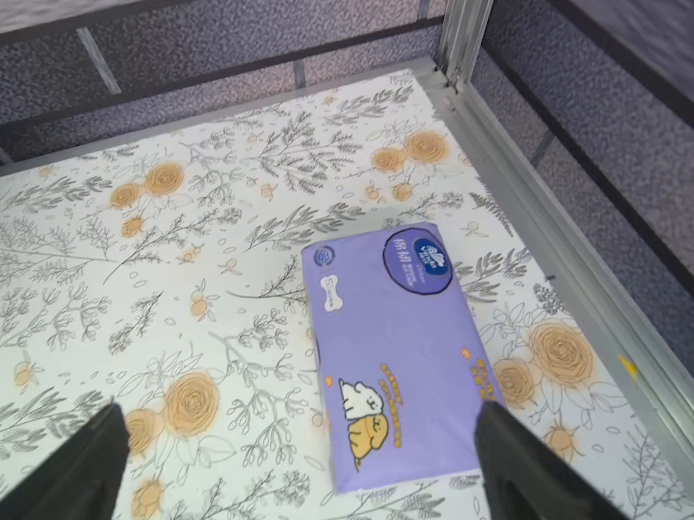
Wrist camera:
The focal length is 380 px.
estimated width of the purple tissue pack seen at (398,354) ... 9.4 cm
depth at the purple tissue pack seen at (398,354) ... 21.0 cm
